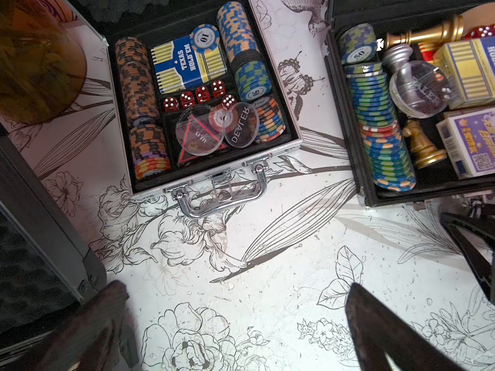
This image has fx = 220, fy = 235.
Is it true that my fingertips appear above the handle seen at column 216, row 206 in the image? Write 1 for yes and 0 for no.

0

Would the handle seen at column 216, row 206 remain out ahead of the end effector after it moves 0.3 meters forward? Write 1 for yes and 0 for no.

0

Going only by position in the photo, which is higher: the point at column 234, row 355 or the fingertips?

the fingertips

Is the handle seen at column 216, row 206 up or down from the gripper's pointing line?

down

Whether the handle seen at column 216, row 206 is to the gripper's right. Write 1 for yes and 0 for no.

0

